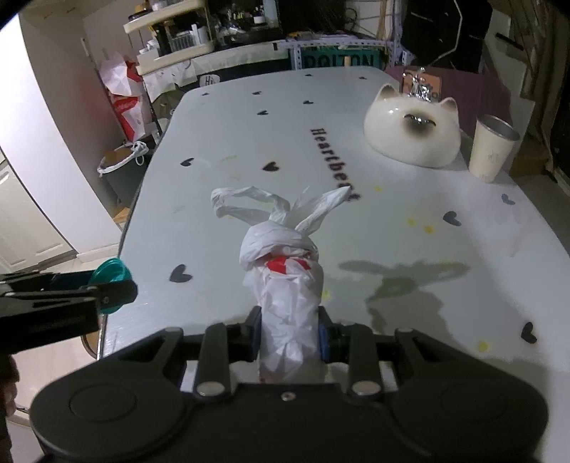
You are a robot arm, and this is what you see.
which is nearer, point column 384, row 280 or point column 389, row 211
Of the two, point column 384, row 280 and point column 389, row 211, the one nearest the camera is point column 384, row 280.

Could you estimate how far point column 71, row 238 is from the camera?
Point column 71, row 238 appears at a camera distance of 117 cm.

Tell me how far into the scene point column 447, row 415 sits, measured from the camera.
Point column 447, row 415 sits 4 cm from the camera.

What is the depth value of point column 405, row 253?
Relative to the camera, point column 405, row 253 sits at a depth of 30 cm.

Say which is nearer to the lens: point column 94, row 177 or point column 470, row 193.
Weighing point column 94, row 177 against point column 470, row 193 for camera distance, the nearer is point column 470, row 193.

